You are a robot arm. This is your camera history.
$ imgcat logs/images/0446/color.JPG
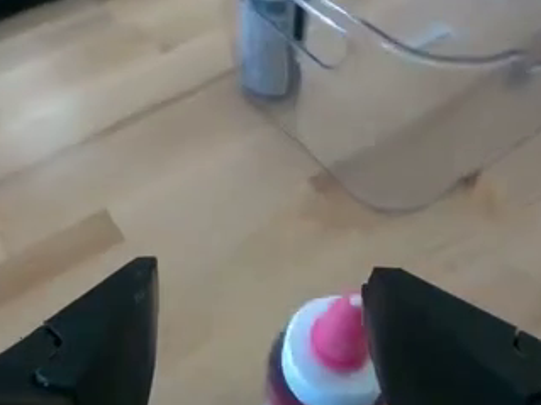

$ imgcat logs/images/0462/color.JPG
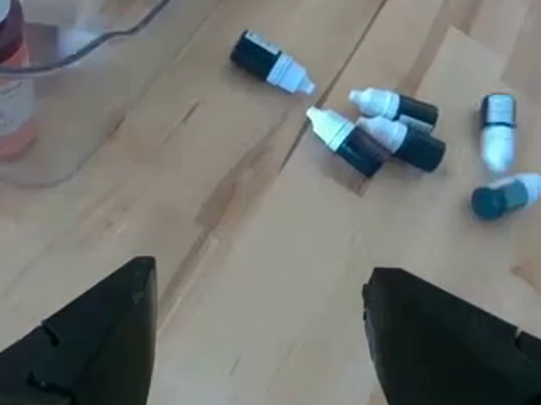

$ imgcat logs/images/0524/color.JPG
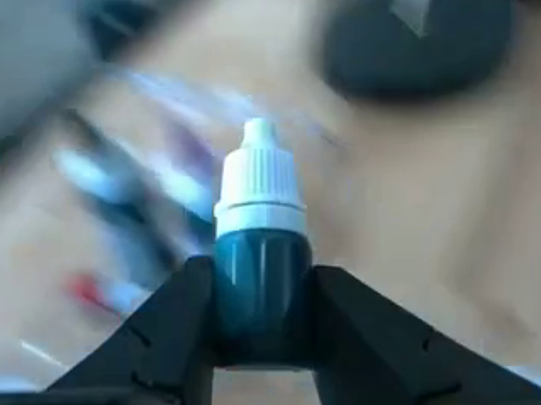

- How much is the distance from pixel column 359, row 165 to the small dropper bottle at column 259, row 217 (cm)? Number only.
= 26.1
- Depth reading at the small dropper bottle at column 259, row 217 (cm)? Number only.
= 9.7
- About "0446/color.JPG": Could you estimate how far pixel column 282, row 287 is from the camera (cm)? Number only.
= 25.2
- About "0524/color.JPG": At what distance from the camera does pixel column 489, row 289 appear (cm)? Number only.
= 28.5
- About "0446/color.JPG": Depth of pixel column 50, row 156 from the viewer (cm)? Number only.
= 29.2
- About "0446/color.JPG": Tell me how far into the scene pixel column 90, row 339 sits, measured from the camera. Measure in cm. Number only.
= 6.8
